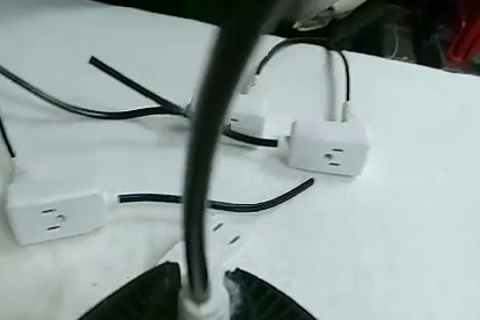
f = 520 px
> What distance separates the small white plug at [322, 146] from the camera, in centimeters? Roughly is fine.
33 cm
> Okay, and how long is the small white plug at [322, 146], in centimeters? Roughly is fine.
5 cm
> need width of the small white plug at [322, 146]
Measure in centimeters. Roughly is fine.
3 cm
